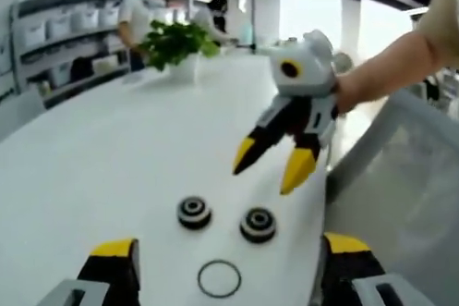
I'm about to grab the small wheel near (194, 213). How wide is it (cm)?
4.0 centimetres.

